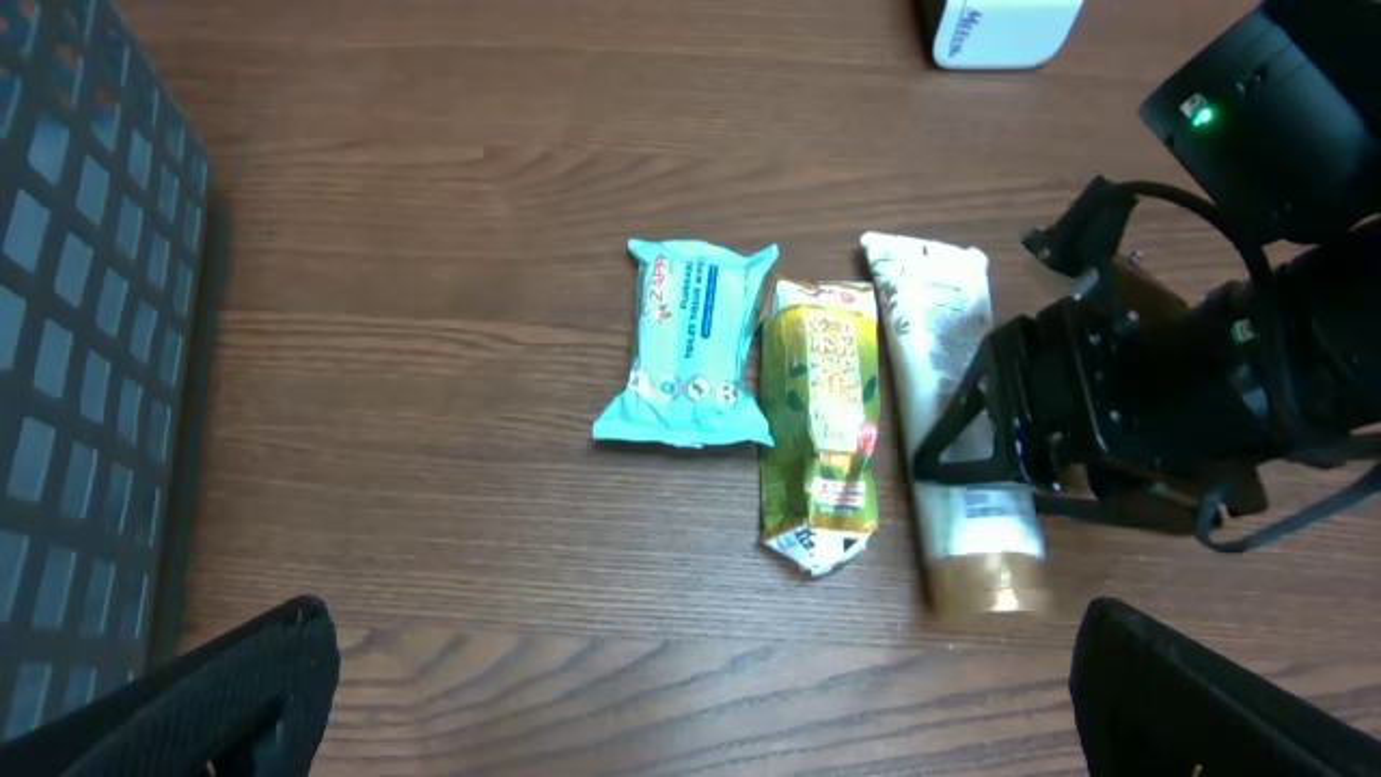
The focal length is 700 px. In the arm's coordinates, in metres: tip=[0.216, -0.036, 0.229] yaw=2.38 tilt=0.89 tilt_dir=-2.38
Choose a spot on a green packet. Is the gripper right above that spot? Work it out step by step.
Green packet: at (816, 387)
Where the gripper would land: (656, 687)
Offset right in the image ~ 0.068 m
Offset up in the image ~ 0.127 m
Image right, in the arm's axes = (cos(yaw), sin(yaw)) = (cos(2.38), sin(2.38)) = (-0.724, 0.690)
Image up, in the arm's axes = (-sin(yaw), cos(yaw)) = (-0.690, -0.724)
Move = offset right * image right + offset up * image up = 0.068 * (-0.724, 0.690) + 0.127 * (-0.690, -0.724) = (-0.137, -0.045) m
Target = tip + move = (0.216, -0.036) + (-0.137, -0.045) = (0.079, -0.081) m
Distance to move = sqrt((-0.137)**2 + (-0.045)**2) = 0.144 m
Lined up (within 0.02 m)? 0.144 >= 0.02, so no
